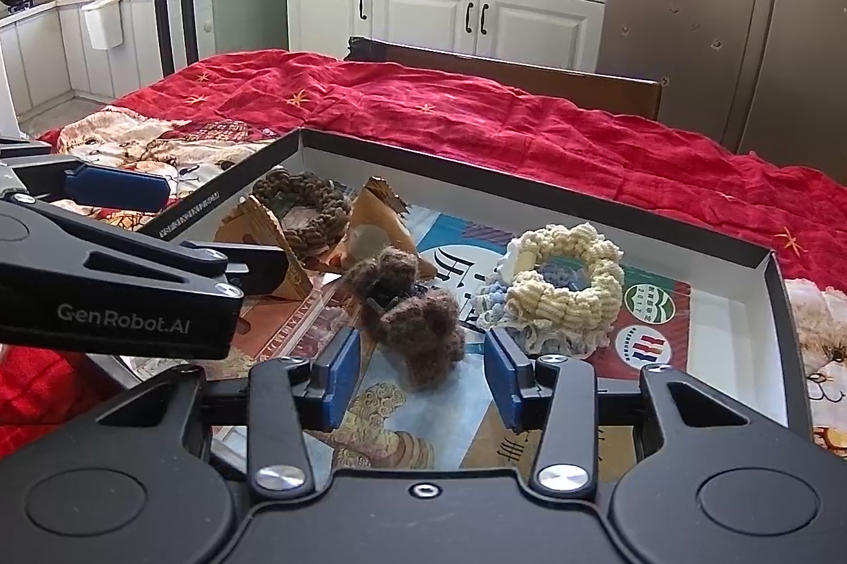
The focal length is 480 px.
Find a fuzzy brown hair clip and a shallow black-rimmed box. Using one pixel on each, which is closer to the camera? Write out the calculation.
Fuzzy brown hair clip: at (410, 316), depth ≈ 17.6 cm
Shallow black-rimmed box: at (744, 349), depth ≈ 20.6 cm
Depths: 17.6 < 20.6
Answer: fuzzy brown hair clip
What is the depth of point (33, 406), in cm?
16.3
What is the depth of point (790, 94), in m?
0.956
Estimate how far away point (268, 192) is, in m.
0.286
